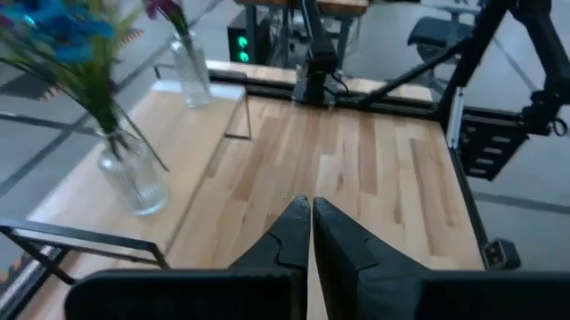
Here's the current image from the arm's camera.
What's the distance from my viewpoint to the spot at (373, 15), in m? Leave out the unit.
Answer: 3.728
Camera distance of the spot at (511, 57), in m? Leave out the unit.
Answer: 3.102
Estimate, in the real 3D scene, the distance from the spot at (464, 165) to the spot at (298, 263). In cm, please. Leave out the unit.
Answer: 99.0
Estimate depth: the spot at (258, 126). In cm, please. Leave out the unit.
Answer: 76.5
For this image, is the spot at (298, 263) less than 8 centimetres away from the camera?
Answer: Yes.
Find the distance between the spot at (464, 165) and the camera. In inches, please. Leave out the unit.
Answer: 34.9
